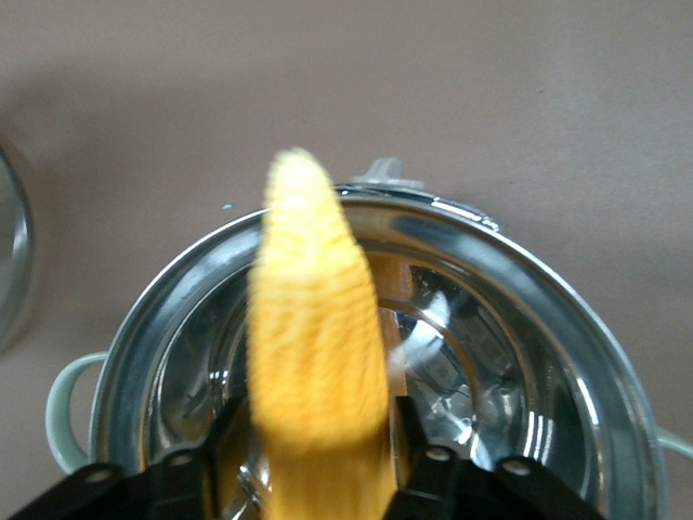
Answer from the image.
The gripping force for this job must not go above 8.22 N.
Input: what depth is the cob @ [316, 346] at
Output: 15.8 cm
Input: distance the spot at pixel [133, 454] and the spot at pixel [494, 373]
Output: 17.3 cm
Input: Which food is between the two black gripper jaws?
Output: Corn
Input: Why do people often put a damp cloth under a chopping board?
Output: It stops the board from sliding around while they cut.
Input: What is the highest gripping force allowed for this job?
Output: 8.22 N
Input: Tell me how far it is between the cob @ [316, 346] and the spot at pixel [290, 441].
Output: 3.7 cm
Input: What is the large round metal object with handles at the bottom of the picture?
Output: Pot
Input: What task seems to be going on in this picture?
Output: The gripper seems to be moving an ear of corn into or out of a metal pot.
